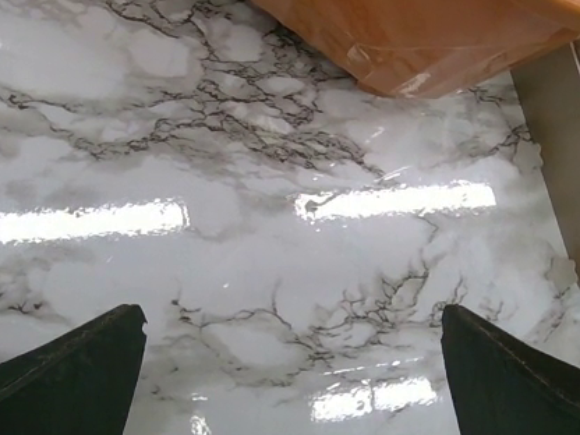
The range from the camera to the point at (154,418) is twenty-eight centimetres.
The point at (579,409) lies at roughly seven centimetres from the camera.
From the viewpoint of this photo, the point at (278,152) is thirty-one centimetres away.
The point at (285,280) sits thirty centimetres from the camera.
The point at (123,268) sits twenty-eight centimetres from the camera.
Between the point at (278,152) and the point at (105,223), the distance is ten centimetres.
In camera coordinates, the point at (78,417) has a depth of eleven centimetres.
